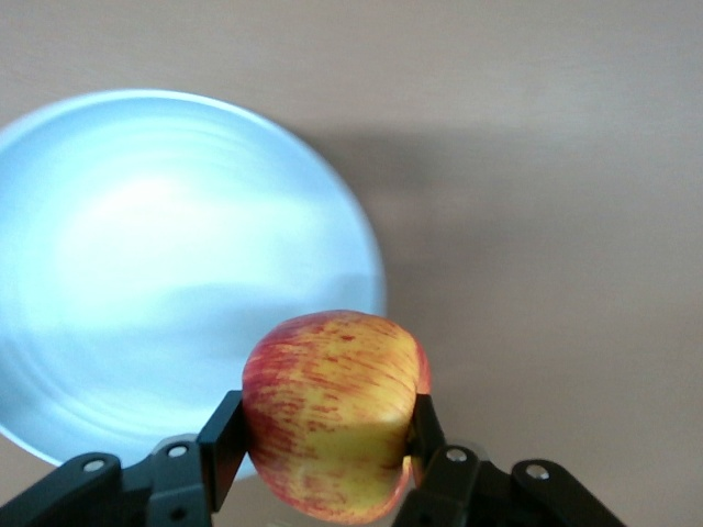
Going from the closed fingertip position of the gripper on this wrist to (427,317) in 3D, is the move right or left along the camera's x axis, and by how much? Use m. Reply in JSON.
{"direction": "right", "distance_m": 0.055}

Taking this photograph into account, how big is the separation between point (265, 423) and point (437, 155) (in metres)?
0.166

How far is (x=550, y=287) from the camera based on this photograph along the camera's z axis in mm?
273

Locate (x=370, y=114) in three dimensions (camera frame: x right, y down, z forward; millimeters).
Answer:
(8, -80, 220)

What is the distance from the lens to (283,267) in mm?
225

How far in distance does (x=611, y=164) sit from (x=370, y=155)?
153 mm

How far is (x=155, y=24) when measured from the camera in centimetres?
19.0

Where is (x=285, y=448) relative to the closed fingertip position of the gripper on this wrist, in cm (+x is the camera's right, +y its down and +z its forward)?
(-1.2, -0.5, -3.1)

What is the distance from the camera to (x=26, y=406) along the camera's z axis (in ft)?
0.671

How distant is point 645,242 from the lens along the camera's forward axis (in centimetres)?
28.0

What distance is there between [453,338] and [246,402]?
6.17 inches

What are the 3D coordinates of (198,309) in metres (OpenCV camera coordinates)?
(-0.082, 0.021, 0.223)

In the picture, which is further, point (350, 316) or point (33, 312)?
point (33, 312)

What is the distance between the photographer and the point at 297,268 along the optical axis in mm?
226

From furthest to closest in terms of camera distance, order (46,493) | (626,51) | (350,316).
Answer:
(626,51), (350,316), (46,493)

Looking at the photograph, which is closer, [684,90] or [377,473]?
[377,473]

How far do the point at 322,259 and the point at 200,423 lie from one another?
0.115 metres

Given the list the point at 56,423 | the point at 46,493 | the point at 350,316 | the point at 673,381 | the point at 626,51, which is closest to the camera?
the point at 46,493

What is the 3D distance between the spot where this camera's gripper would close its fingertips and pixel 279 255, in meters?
0.095

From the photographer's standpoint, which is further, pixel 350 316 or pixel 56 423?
pixel 56 423

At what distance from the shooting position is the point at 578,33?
0.765 feet

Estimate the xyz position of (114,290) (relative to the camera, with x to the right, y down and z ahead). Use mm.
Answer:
(-120, 11, 211)

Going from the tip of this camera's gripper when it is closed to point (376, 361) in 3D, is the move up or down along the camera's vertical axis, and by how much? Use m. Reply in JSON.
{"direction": "up", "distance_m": 0.032}

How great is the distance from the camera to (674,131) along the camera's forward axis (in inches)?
10.33

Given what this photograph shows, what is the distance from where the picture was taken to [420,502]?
0.088 metres

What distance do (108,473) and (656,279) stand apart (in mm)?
329

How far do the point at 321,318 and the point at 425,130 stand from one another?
0.129 meters
